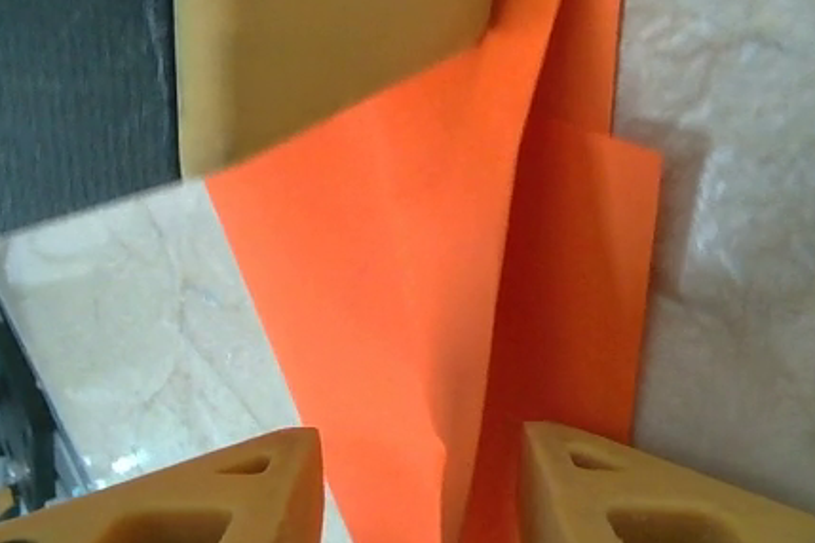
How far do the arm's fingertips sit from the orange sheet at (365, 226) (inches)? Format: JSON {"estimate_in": 1.5}
